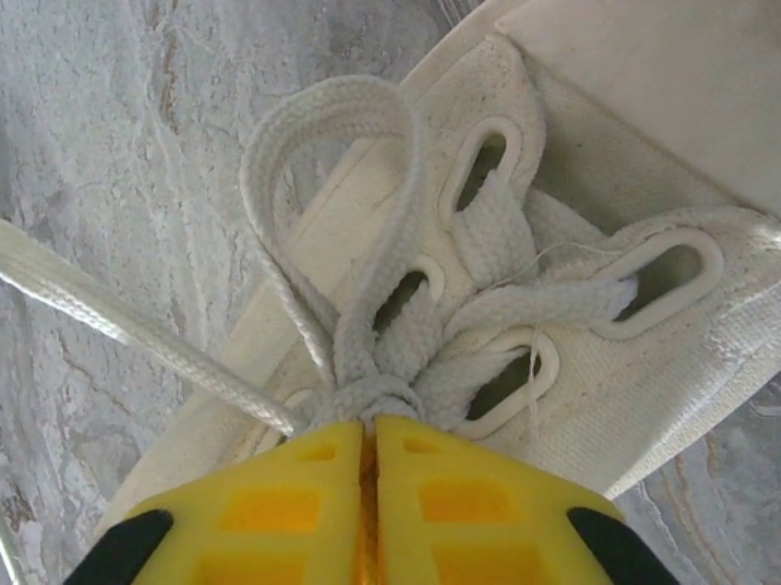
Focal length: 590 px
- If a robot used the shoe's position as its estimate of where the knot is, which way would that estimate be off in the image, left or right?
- right
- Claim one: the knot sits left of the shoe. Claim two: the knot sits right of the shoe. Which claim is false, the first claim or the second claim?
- the second claim
